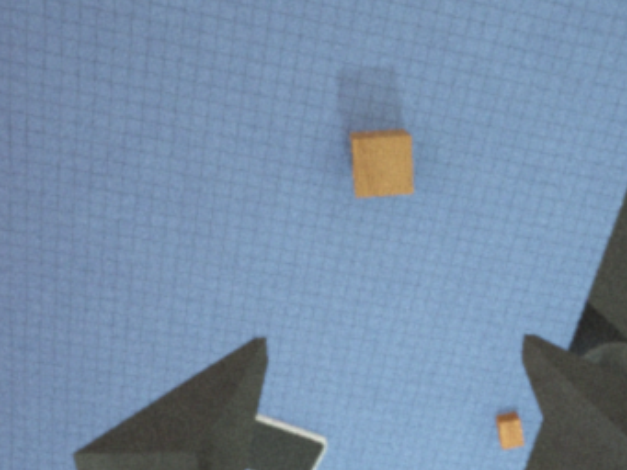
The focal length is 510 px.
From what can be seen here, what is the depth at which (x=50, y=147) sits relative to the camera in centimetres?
50.2

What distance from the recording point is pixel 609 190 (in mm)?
486

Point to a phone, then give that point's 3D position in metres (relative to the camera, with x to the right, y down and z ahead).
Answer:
(284, 452), at (-0.030, 0.249, 0.592)

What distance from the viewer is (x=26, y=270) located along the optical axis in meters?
0.543

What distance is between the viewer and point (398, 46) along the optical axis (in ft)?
1.497

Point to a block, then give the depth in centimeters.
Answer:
(381, 162), 43.9 centimeters

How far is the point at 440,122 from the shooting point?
475 mm

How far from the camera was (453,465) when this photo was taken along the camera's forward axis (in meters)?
0.600

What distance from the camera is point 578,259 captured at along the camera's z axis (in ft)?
1.676

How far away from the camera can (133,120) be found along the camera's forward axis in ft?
1.608

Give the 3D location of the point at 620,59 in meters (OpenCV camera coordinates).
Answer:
(0.287, -0.164, 0.448)
